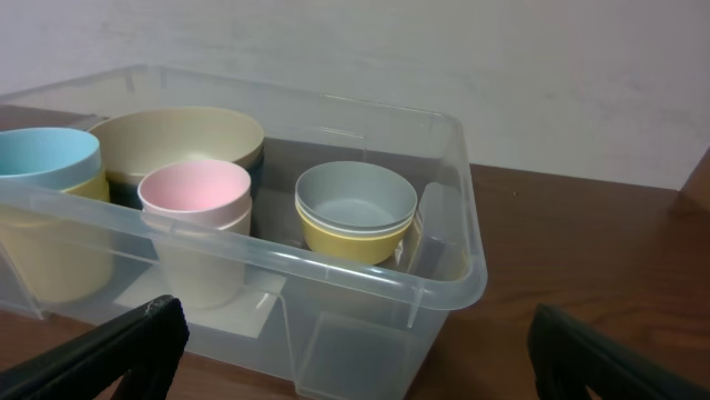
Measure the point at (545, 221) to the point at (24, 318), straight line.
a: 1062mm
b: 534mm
b
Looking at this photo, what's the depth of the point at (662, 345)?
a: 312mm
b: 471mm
a
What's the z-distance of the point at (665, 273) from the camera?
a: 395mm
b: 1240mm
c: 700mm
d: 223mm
a
